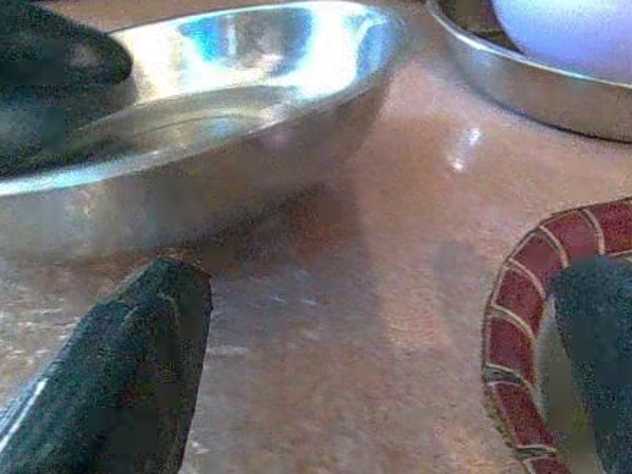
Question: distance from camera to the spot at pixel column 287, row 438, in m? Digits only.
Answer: 0.119

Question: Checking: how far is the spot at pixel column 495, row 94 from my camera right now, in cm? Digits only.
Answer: 24.3

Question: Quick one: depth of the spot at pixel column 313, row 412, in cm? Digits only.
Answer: 12.4

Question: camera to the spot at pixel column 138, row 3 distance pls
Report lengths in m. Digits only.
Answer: 0.370

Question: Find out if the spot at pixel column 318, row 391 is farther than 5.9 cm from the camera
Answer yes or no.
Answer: Yes.

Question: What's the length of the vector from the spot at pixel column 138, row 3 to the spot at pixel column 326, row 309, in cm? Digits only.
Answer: 29.9

